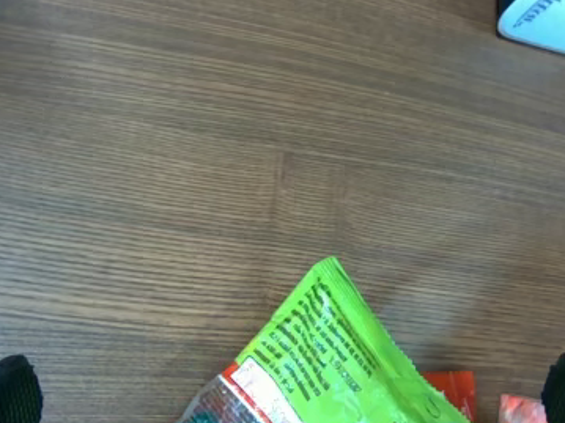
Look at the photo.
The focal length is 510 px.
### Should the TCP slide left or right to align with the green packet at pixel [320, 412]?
right

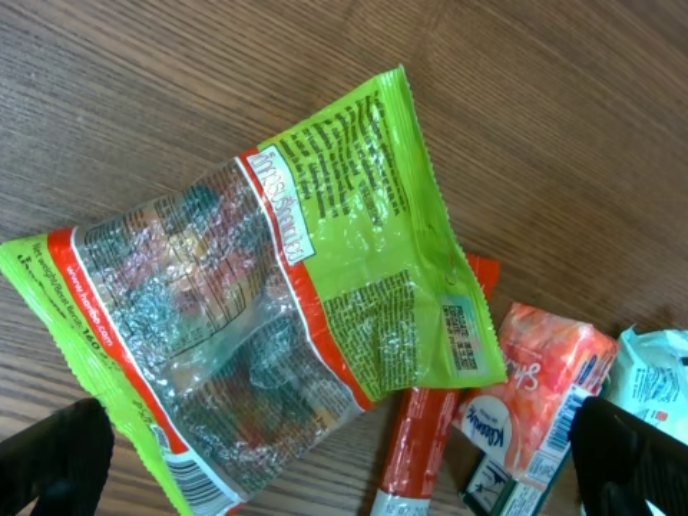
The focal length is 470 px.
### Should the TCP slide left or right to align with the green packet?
left

